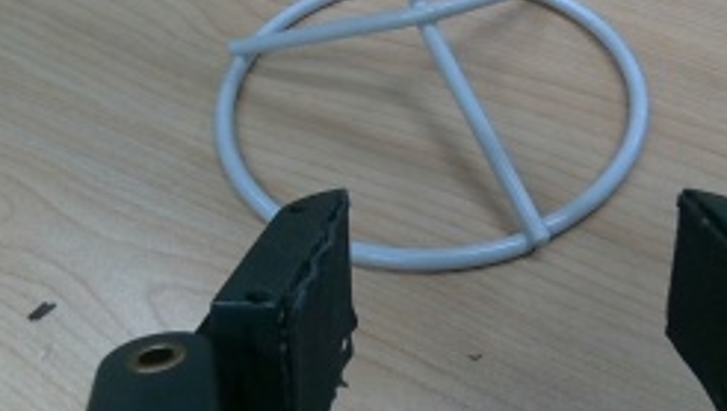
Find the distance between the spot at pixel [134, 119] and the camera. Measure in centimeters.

21.6

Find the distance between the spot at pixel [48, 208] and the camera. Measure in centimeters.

19.6

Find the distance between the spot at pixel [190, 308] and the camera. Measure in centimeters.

16.9

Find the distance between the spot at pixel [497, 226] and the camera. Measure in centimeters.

17.2

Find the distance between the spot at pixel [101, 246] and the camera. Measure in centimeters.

18.5

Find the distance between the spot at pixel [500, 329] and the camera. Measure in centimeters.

15.3

